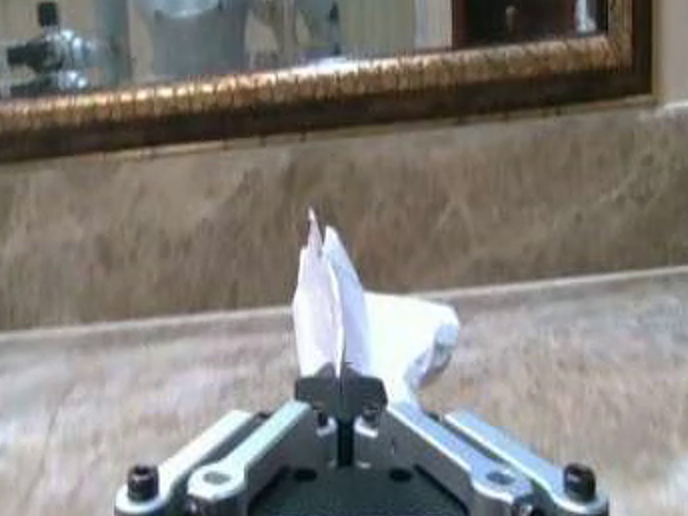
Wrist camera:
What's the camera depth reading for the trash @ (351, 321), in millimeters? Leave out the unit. 247
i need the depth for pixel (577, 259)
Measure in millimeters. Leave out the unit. 635
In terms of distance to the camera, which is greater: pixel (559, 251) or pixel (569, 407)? pixel (559, 251)
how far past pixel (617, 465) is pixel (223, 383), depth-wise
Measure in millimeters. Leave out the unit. 125
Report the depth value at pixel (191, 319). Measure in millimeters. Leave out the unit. 639
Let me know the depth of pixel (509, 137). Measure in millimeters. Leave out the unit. 621
